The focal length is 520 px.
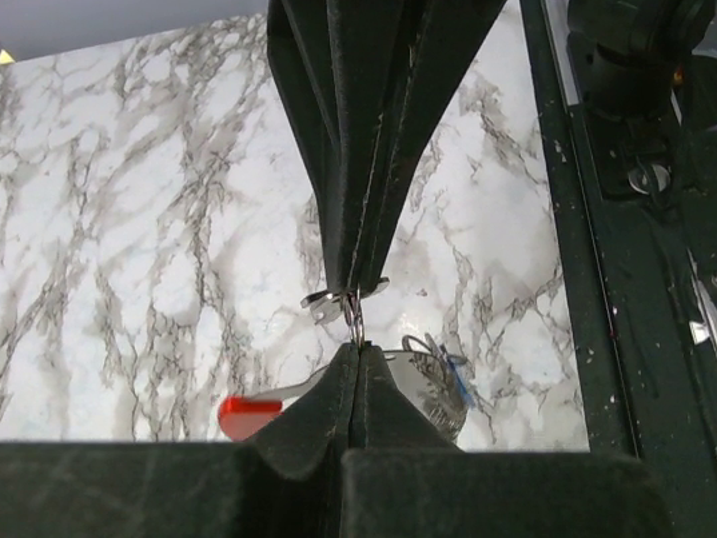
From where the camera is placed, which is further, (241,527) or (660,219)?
(660,219)

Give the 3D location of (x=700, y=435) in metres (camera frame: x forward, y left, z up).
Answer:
(0.313, -0.216, -0.105)

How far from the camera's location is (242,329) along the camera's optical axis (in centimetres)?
43.9

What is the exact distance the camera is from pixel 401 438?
82mm

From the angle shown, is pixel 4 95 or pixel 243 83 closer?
pixel 243 83

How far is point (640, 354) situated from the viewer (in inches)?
13.74

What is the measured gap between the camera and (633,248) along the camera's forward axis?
1.267 feet

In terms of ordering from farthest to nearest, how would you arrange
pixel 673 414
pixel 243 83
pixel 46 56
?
pixel 46 56 > pixel 243 83 > pixel 673 414

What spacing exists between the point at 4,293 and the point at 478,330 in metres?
0.467

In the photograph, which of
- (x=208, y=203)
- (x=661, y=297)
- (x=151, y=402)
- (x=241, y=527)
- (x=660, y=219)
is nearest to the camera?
(x=241, y=527)

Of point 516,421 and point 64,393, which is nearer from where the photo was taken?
point 516,421

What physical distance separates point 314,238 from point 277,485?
42.9 cm

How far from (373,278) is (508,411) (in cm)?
25.0

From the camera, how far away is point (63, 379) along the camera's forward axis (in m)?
0.460

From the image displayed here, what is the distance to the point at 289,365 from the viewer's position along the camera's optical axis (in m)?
0.411

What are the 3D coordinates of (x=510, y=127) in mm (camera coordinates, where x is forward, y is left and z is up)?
(474, -139, 128)

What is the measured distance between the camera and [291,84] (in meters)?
0.154

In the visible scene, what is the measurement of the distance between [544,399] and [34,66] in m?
0.780

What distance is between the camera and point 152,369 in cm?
44.2

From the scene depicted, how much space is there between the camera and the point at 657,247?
1.250 feet

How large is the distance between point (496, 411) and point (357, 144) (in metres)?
0.280

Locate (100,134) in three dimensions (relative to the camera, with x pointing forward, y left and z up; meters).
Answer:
(0.624, 0.298, 0.156)

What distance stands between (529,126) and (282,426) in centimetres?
44.4
